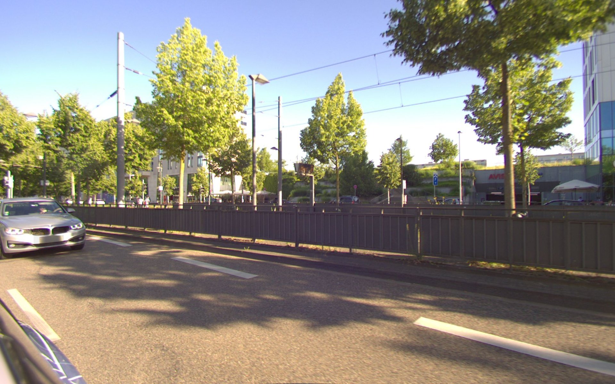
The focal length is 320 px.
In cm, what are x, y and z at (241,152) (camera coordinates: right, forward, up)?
(-480, 2525, 295)

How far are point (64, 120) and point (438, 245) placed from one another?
18813 mm

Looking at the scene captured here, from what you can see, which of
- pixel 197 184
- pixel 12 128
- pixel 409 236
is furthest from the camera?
pixel 197 184

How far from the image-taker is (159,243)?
383 inches

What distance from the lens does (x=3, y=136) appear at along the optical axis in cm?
2858

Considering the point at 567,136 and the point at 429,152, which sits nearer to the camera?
the point at 567,136

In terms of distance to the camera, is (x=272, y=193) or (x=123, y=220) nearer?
(x=123, y=220)

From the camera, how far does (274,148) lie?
22.9m

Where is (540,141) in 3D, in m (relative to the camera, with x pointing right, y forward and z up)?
(10.14, 13.65, 2.04)

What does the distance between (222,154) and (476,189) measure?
4180 centimetres

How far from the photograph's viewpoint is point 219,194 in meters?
68.2

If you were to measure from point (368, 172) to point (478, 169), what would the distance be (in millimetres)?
18331

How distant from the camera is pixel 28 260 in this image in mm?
7881

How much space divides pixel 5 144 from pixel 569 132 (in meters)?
41.8

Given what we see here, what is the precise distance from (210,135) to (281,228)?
4508 mm

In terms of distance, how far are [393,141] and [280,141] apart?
121ft

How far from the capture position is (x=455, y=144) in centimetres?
5529

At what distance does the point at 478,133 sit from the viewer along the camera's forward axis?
16030mm

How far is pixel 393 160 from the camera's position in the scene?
1211 inches

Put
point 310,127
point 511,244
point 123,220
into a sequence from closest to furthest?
point 511,244 → point 123,220 → point 310,127

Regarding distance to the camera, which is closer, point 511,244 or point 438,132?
point 511,244

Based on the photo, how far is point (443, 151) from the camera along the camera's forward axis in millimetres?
56594

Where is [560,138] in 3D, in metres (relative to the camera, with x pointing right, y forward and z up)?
(10.98, 13.61, 2.16)
